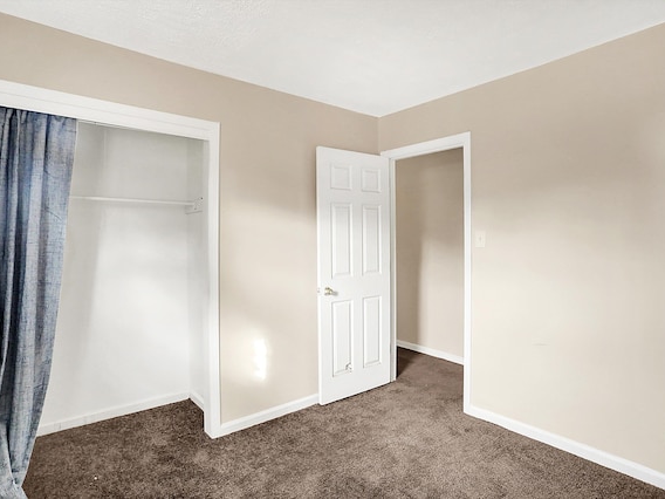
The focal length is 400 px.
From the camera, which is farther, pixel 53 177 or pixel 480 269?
pixel 480 269

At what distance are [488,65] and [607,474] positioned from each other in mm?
2677

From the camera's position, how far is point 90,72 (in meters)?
2.34

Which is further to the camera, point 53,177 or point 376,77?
point 376,77

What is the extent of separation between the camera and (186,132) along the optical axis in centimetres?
272

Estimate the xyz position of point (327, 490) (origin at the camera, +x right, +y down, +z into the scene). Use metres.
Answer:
(-0.03, 1.34, 2.24)

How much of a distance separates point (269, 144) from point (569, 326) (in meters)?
2.47

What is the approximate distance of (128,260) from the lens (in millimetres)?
3242

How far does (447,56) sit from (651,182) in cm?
142

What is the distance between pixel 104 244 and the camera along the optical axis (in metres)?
3.13

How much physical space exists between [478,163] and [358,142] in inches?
44.6

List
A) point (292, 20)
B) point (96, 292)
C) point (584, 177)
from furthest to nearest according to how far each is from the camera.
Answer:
point (96, 292)
point (584, 177)
point (292, 20)

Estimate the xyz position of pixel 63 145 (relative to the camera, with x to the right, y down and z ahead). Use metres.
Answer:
(-1.58, -0.61, 2.34)

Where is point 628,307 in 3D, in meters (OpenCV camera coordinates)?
(1.75, 0.34, 2.41)

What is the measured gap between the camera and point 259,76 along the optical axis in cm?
293

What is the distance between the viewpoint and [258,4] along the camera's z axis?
2.03m

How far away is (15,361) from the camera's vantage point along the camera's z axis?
2184mm

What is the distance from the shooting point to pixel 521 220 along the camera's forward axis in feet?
9.50

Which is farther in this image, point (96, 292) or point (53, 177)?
point (96, 292)

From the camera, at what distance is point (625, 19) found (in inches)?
87.9

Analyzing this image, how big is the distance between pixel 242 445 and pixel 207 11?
8.68 ft

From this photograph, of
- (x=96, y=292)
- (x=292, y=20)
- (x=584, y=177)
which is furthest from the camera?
(x=96, y=292)

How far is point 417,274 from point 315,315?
1.99m
